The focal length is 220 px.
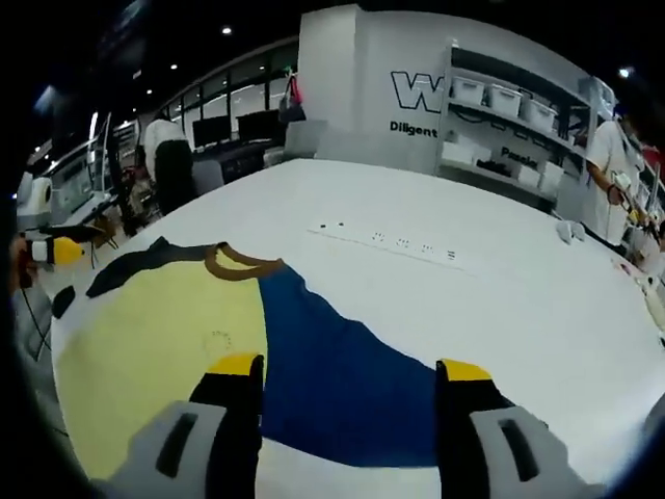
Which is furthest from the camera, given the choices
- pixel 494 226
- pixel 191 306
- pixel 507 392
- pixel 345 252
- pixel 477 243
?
pixel 494 226

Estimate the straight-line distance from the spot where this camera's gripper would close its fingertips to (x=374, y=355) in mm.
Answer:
70

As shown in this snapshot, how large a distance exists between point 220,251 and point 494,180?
246.3 centimetres

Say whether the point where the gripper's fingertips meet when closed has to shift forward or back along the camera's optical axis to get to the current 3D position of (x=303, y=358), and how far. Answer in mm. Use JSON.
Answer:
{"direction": "forward", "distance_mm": 57}

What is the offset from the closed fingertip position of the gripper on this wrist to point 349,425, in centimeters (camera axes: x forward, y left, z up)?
(0.7, 0.7, -7.2)

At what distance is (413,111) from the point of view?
6.270 ft

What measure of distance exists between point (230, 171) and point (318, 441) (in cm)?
221.1

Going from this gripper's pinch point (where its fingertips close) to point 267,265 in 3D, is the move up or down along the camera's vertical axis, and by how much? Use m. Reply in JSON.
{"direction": "up", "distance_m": 0.048}

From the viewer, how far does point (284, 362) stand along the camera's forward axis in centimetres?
17.9

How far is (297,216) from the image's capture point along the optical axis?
1.407 feet

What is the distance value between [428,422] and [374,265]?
0.215 metres

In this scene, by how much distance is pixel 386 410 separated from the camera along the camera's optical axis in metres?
0.145

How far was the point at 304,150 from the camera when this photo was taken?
80.88 inches

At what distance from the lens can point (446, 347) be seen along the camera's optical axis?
0.644 ft

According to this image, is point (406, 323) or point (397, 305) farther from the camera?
point (397, 305)

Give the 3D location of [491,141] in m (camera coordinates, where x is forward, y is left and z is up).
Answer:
(1.721, -1.595, 1.284)

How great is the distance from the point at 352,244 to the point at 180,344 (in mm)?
281

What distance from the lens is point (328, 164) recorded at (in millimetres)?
842

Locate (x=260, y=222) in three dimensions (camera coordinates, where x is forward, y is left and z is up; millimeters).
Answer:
(406, 166, 74)

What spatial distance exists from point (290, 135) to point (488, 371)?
2455 mm

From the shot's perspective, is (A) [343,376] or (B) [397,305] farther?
(B) [397,305]

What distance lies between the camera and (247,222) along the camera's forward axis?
0.407 meters

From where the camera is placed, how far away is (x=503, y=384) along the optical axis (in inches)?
5.96

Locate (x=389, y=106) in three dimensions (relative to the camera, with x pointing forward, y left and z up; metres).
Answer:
(1.962, -0.493, 1.706)

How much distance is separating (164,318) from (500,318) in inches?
16.59

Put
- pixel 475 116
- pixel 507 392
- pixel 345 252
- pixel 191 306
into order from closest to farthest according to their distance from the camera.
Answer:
1. pixel 507 392
2. pixel 191 306
3. pixel 345 252
4. pixel 475 116

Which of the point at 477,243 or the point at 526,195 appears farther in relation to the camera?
the point at 526,195
